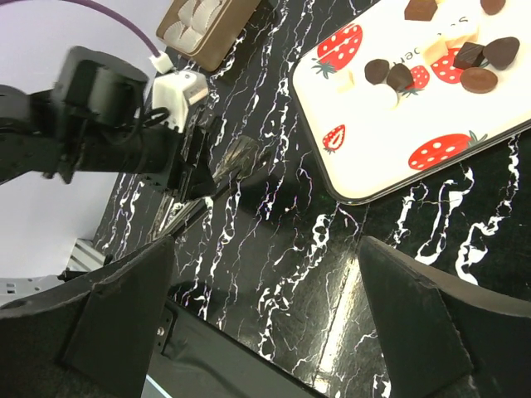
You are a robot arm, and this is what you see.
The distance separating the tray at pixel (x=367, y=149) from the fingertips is 31 cm.
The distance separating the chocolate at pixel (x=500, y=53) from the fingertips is 36 cm.
